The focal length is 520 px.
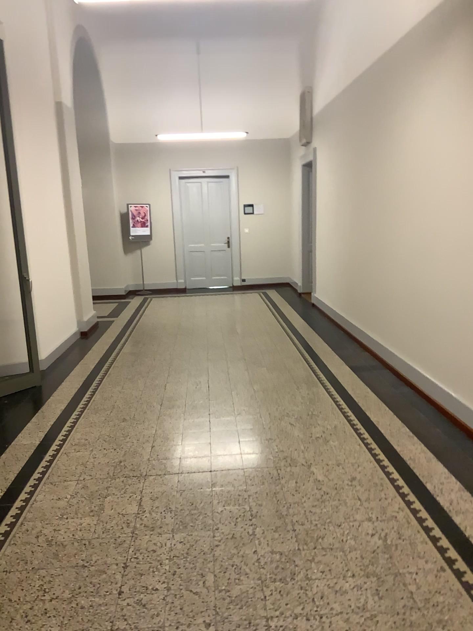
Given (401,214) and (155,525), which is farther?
(401,214)

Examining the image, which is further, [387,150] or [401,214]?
[387,150]

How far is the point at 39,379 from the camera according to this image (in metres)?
4.95

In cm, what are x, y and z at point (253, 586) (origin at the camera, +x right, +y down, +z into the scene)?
(8, 117, 219)

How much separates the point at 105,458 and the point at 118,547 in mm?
979

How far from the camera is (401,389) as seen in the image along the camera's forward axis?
4.40 m

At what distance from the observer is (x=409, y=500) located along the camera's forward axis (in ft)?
9.13

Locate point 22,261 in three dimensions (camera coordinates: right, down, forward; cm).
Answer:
(-194, -43, 476)

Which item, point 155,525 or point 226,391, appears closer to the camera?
point 155,525

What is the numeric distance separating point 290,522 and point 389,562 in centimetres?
51

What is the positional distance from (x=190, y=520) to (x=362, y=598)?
95 centimetres

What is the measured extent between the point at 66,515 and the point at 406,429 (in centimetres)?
229

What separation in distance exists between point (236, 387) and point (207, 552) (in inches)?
90.5

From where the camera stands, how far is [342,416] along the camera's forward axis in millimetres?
3955

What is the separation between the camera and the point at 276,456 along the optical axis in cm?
337

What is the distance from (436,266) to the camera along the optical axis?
4039 mm

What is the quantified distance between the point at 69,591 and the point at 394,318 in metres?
3.56

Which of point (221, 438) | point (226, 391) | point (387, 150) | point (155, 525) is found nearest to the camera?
point (155, 525)

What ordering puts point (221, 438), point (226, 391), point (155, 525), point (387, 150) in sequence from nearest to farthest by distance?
point (155, 525), point (221, 438), point (226, 391), point (387, 150)

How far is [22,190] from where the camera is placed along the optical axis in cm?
467

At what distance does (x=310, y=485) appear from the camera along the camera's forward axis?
298cm

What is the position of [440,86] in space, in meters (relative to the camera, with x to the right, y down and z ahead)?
(1.51, -1.63, 3.83)

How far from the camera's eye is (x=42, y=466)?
3.35 metres
